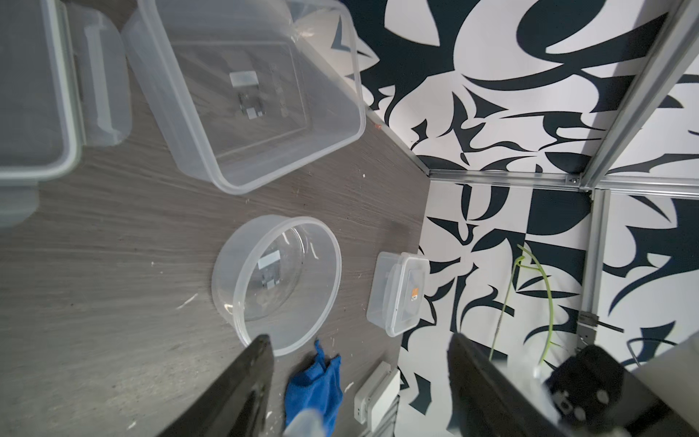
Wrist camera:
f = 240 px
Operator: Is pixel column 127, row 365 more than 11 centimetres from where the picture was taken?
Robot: Yes
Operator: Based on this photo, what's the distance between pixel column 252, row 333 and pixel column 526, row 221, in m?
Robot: 0.753 metres
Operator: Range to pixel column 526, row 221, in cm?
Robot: 71.0 centimetres
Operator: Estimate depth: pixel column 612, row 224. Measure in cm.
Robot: 60.4 centimetres
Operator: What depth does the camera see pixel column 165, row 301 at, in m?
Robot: 0.256 metres
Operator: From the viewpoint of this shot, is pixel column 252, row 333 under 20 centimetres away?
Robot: No
